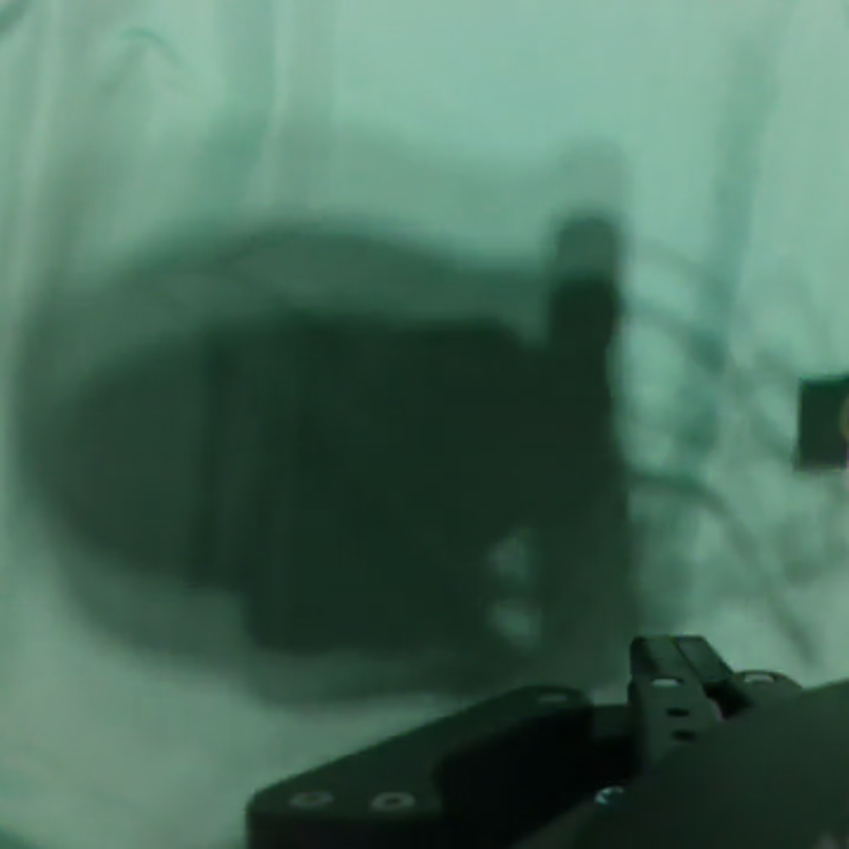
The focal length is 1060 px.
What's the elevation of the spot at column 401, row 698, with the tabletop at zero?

0 millimeters.

